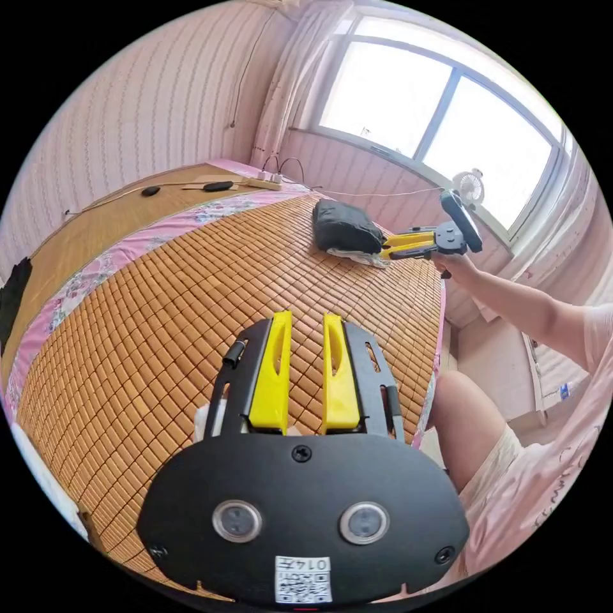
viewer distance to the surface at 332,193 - 1.66 metres
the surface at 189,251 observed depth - 0.52 metres
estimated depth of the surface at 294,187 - 1.12 metres
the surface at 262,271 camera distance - 0.54 metres
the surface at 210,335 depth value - 0.37 metres
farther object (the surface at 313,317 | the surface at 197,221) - the surface at 197,221
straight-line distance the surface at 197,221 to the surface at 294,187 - 0.80 metres
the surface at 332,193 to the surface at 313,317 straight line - 1.74 metres
